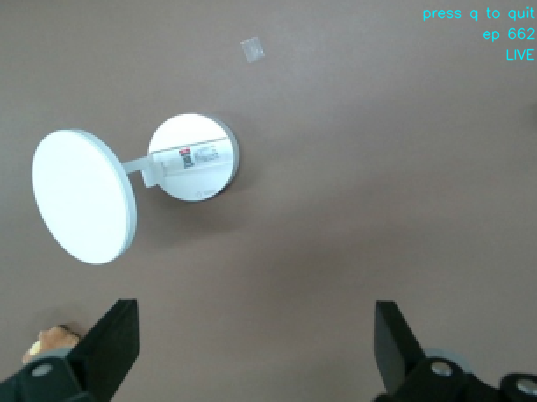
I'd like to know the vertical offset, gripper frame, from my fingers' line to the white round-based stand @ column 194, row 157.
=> A correction of 1.2 inches up.
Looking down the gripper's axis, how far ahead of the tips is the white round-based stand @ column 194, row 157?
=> Something like 14.9 inches.
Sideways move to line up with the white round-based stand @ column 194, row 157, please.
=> For the white round-based stand @ column 194, row 157: 4.3 inches left.
